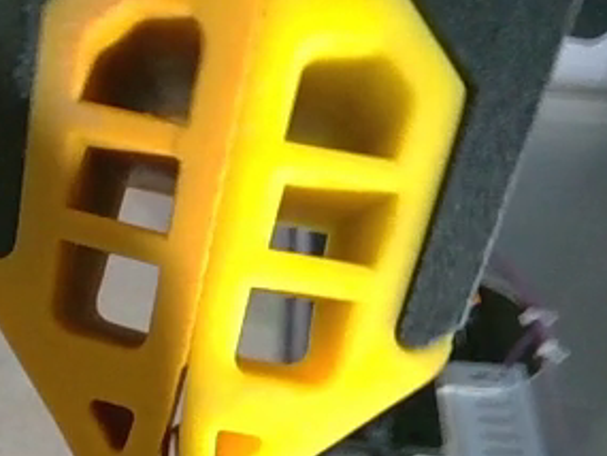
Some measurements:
1. Can you measure the surface at (x=260, y=30) to the surface at (x=339, y=114), in centimetres? Leave out the unit.
1.4
2. how far between the surface at (x=43, y=446) and the surface at (x=535, y=109)
Measure in centimetres. Leave out the unit.
40.3
3. How far is the surface at (x=179, y=222) from me, looking through this camera, in centimetres? Leave out the unit.
8.0
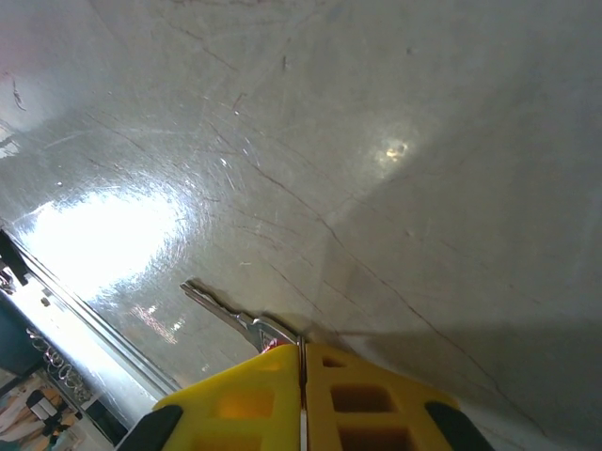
4. Can you measure the surface at (x=388, y=236) to the surface at (x=451, y=286), in centimetres? Leave out the unit.
1.3
5. how far between the surface at (x=461, y=352) and the surface at (x=251, y=260)
Measure in centimetres. Leave out the unit.
5.0
6. How far is the surface at (x=18, y=139) from me, looking through this camera, in centimetres? Leave out the unit.
14.6
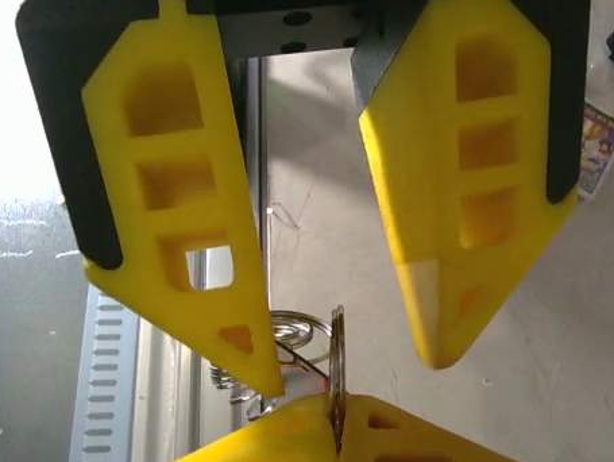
7. Can you measure the surface at (x=347, y=241) to the surface at (x=145, y=439), in centimetres? Leave out the unit.
20.8
8. how far between the surface at (x=390, y=400) and the surface at (x=445, y=108)
Measure in centimetres. Leave out the unit.
34.2
9. How far is the surface at (x=445, y=108) from me, looking through this camera, in centimetres? Leave out the unit.
8.1
